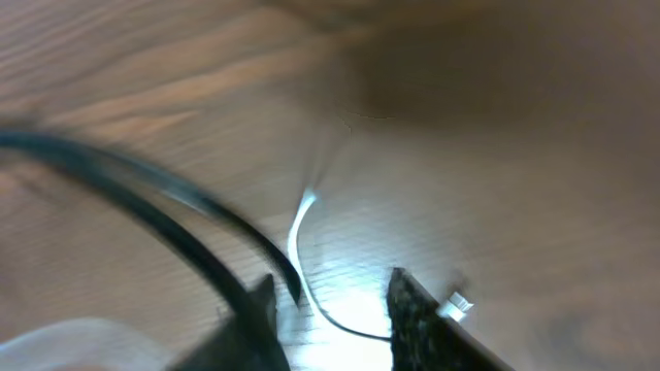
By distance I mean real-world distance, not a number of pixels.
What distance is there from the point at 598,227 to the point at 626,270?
1.10 inches

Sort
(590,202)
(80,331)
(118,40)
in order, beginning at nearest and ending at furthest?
(590,202) → (118,40) → (80,331)

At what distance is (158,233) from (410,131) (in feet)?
0.576

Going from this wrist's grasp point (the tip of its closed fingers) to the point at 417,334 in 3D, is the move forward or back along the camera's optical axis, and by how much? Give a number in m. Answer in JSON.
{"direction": "back", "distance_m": 0.029}

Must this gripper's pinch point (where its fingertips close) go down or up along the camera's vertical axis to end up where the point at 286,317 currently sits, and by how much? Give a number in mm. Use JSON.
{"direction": "down", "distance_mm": 51}

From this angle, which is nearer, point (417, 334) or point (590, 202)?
point (417, 334)

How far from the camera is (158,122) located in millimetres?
216

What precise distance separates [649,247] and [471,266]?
0.092 m

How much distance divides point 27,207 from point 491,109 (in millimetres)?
315

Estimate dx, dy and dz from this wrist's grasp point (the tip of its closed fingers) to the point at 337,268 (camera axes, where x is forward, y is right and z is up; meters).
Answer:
(0.111, 0.007, -0.017)

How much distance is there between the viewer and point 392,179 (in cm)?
19.7

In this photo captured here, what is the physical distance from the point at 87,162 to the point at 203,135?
8.8 centimetres

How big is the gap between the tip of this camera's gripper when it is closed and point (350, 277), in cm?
11.4

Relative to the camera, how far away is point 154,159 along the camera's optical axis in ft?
0.717

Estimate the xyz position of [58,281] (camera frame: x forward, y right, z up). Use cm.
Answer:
(23.8, -19.3, -7.0)

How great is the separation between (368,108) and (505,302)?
0.453 feet

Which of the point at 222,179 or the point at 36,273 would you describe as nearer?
the point at 222,179

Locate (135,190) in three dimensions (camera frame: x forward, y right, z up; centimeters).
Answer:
(22.2, -12.8, -0.4)

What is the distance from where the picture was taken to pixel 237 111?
0.207 meters

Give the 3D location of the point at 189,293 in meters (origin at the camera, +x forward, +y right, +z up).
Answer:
(0.223, -0.092, -0.073)

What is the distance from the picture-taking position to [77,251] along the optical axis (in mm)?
233

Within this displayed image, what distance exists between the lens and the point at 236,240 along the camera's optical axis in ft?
0.704

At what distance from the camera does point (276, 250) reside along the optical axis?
21.1 cm

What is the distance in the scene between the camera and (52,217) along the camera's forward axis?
234mm

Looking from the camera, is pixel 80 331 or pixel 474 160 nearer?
pixel 474 160

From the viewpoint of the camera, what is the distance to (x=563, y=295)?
0.188 metres

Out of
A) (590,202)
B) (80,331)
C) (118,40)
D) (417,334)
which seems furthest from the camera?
(80,331)
